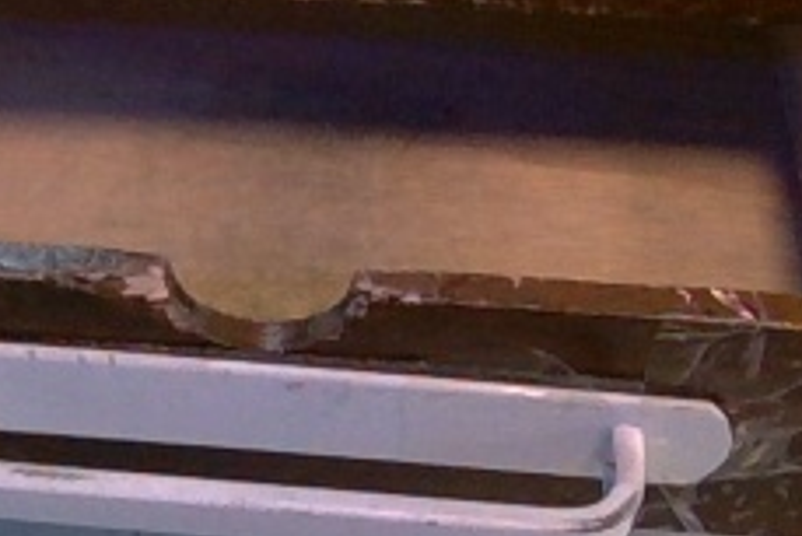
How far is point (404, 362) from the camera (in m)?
0.309
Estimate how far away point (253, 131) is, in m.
0.430
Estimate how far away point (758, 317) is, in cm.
29.8
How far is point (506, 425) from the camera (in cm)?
31.9
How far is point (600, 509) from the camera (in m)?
0.302
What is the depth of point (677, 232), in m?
0.409
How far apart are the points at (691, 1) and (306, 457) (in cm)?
15.5
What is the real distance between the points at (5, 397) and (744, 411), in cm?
17.1
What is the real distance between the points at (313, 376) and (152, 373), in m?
0.037
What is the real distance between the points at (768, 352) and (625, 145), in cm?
13.3
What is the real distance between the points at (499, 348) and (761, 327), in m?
0.057
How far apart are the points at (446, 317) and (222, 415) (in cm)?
5.6
